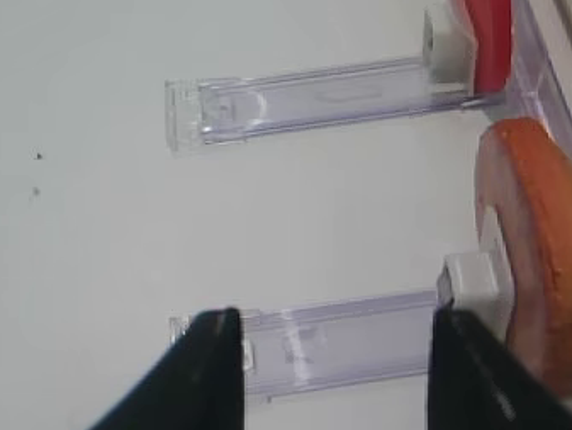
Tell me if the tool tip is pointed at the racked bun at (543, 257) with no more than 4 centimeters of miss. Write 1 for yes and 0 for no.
0
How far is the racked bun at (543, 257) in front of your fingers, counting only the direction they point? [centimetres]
About 11.4 centimeters.
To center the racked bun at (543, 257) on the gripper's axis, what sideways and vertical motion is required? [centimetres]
6.3 centimeters to the right and 4.9 centimeters down.
